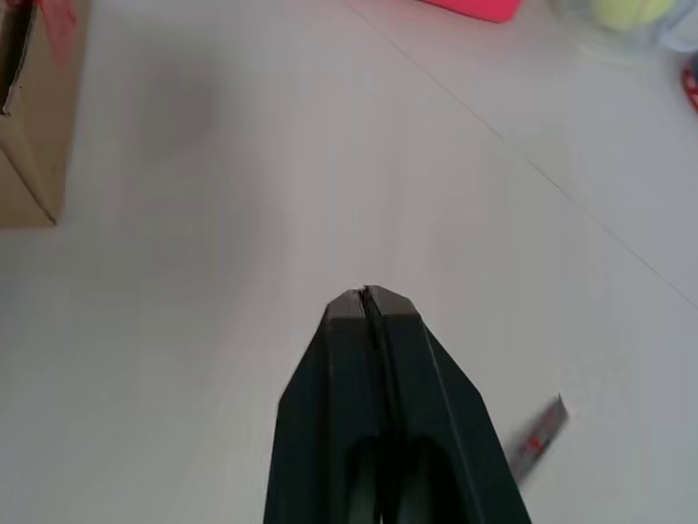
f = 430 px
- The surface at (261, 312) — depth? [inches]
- 7.2 in
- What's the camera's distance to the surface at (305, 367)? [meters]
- 0.069 m
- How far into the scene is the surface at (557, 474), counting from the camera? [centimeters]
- 18.3 cm
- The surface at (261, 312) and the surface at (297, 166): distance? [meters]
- 0.081 m
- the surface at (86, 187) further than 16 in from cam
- no
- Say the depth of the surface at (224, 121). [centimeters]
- 22.2 cm
